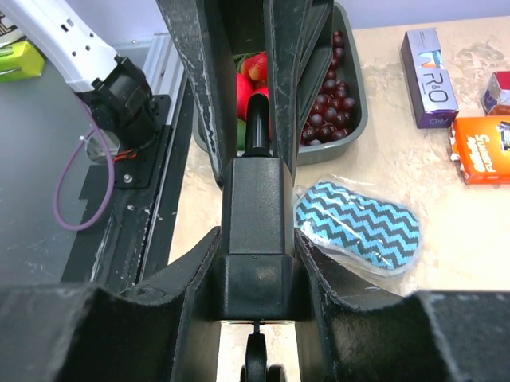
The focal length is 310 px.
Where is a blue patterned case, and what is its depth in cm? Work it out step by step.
Position in the image: (378, 231)
Opposite edges: (349, 253), (367, 197)
Size in the image = √((367 − 349)² + (253 − 197)²) = 59 px
Physical size ≈ 7.2 cm
Depth = focal length × physical size ÷ size in the image = 310 × 7.2 ÷ 59 = 37.8 cm
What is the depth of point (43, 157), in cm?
55.4
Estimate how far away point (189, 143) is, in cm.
53.4
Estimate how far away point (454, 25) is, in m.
0.59
